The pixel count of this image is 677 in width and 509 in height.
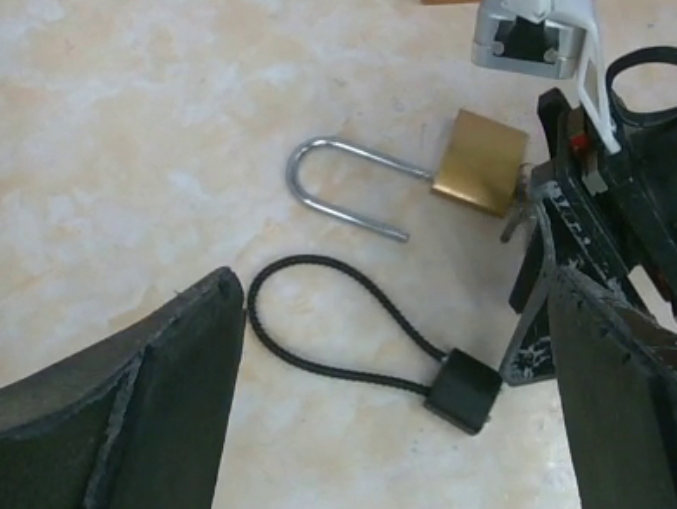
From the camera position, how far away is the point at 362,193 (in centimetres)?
38.9

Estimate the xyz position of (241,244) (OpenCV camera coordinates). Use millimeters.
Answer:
(-52, -6, 374)

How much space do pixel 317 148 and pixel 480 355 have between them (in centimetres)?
15.0

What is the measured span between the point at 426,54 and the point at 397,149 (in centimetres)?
7.2

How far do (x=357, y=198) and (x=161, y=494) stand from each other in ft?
0.964

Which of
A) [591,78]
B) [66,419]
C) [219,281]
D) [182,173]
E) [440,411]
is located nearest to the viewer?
[66,419]

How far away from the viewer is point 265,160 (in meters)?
0.391

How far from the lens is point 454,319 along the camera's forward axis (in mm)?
371

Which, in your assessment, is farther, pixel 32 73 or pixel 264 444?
pixel 32 73

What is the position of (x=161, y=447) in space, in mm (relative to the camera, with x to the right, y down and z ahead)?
(-26, 28, 103)

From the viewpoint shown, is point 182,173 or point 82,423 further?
point 182,173

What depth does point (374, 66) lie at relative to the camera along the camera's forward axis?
0.416 meters

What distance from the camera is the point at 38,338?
0.352m

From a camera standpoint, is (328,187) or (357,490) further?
(328,187)

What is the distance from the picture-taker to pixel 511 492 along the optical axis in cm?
34.6

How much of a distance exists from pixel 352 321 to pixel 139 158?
0.492 feet

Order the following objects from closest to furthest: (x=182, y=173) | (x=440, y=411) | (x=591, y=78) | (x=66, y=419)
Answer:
1. (x=66, y=419)
2. (x=591, y=78)
3. (x=440, y=411)
4. (x=182, y=173)

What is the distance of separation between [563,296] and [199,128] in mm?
299

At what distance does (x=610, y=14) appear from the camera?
444 mm

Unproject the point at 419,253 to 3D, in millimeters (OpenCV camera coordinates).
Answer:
(46, -1, 381)

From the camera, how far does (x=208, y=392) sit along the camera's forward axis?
0.412 feet

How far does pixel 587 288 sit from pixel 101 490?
0.089m

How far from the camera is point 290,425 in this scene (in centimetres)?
34.9
